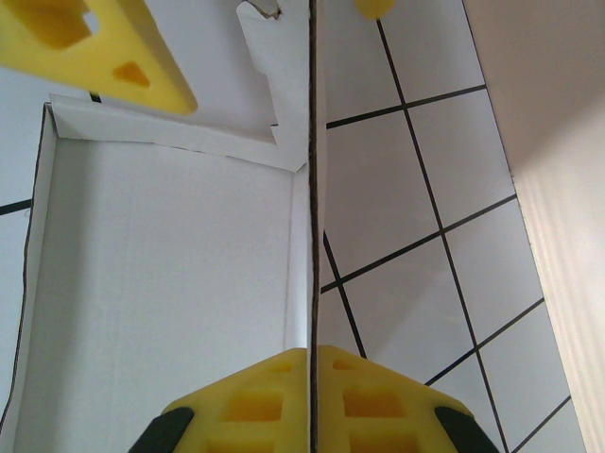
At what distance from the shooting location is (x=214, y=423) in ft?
0.20

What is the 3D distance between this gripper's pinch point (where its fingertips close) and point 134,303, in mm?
132

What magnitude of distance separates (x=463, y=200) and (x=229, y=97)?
0.654 ft

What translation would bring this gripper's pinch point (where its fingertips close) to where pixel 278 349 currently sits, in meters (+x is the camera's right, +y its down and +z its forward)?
(-0.016, 0.038, 0.132)

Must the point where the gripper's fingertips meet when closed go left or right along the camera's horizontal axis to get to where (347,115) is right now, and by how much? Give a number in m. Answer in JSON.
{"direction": "right", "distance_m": 0.029}

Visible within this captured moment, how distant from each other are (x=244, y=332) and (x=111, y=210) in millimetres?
98

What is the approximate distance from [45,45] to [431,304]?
273 mm

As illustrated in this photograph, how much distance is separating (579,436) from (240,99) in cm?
42.7

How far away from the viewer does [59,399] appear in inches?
6.88

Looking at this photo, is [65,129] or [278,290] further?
[278,290]

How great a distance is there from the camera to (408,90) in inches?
11.12

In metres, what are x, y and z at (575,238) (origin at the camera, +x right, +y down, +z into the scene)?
(0.222, 0.006, 0.301)

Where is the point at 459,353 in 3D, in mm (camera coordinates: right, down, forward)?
(123, 96, 290)

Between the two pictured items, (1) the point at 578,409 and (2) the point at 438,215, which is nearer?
(2) the point at 438,215

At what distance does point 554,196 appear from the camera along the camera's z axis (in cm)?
30.4

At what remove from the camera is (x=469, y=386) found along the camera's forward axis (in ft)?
0.96

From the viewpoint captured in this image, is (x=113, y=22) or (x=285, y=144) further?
(x=285, y=144)

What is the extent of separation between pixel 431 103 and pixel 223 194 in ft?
0.60

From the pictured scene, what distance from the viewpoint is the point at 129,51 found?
0.07 metres

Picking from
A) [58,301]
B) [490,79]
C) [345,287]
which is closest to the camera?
[58,301]

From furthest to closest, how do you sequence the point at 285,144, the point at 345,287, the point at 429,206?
the point at 429,206 → the point at 345,287 → the point at 285,144

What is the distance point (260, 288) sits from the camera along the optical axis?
0.22 metres

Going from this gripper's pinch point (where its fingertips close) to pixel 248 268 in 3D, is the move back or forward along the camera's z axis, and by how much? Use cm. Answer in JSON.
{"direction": "forward", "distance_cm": 12.6}

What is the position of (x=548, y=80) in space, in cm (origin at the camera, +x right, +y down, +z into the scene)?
(18.7, -11.4, 28.0)

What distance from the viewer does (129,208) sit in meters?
0.19

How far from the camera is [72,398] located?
17.7 centimetres

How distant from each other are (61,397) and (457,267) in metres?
0.27
